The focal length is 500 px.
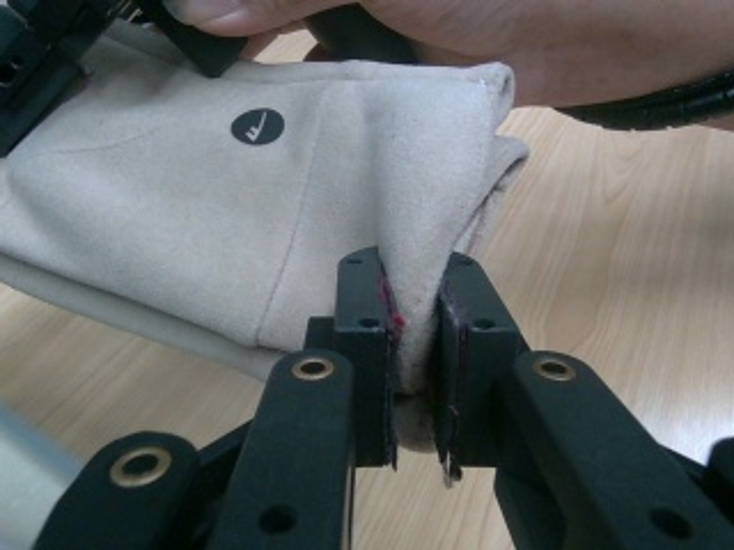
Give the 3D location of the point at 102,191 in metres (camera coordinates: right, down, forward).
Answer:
(-0.067, -0.021, 0.125)

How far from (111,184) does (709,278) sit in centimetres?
28.1

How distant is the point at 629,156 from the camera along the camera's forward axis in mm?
334

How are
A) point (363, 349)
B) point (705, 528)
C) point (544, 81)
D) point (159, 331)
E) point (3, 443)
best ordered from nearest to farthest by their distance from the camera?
point (705, 528) < point (363, 349) < point (159, 331) < point (544, 81) < point (3, 443)

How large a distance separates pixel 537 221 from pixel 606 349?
9.4 centimetres

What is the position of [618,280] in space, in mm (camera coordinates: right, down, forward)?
(134, 3, 268)

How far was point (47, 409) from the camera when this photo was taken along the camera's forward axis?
0.838 feet

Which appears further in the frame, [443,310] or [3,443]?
[3,443]

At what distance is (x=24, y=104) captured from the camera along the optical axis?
141 millimetres

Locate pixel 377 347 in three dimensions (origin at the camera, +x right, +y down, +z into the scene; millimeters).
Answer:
(2, 11, 77)

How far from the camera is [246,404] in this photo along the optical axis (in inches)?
9.63

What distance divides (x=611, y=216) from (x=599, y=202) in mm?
13

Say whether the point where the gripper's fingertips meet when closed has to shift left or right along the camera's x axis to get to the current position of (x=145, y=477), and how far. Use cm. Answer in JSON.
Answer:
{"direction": "left", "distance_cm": 3.2}

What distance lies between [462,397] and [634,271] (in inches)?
9.15

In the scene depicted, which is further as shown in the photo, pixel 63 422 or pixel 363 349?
pixel 63 422

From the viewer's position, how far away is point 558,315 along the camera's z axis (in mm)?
258

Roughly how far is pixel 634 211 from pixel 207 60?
25.9 centimetres

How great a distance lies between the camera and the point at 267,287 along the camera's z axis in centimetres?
11.0

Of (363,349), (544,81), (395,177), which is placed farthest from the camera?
(544,81)

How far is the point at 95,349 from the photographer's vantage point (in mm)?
279

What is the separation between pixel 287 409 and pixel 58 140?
11.9cm

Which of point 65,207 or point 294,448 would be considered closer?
point 294,448

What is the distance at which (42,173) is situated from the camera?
0.426ft

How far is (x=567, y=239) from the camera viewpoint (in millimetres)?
292

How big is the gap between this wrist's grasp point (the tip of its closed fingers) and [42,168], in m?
0.103

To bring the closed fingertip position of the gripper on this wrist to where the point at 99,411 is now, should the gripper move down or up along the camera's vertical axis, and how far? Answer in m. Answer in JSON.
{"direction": "down", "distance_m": 0.062}

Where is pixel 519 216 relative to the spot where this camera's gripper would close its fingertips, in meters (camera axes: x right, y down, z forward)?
(0.086, -0.044, 0.195)
